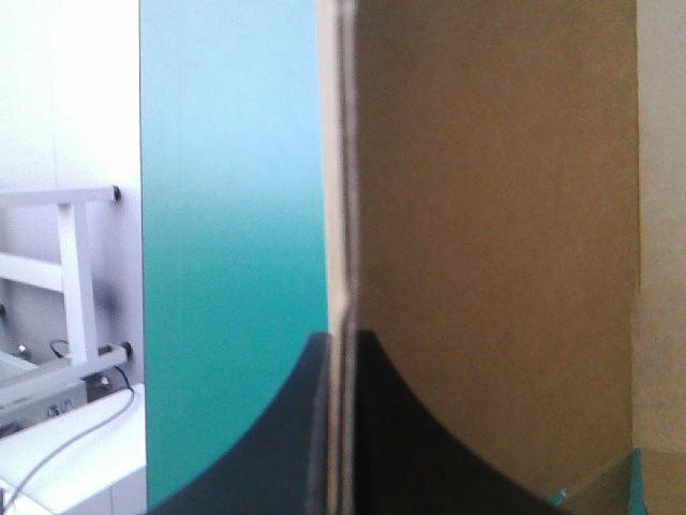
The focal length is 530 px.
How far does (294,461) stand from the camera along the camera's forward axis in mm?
69

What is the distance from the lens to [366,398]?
0.088 m

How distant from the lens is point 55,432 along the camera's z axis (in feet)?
4.968

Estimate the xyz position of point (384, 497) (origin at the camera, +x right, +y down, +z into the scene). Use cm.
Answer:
(0.5, 3.0, 6.1)

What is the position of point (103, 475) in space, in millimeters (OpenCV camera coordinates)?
(-566, 589, 1287)

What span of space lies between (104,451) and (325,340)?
151.0 cm

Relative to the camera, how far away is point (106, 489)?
1253 mm

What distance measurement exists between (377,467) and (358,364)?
3.2cm

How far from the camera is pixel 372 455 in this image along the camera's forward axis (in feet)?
0.234

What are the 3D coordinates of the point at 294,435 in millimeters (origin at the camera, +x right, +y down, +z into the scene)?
(-6, 29, 76)

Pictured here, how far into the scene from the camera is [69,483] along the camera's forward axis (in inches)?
50.78

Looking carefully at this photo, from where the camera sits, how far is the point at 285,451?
0.072 metres

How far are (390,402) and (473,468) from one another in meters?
0.020

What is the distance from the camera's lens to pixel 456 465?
6.9 cm

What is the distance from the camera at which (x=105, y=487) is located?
1.252 meters
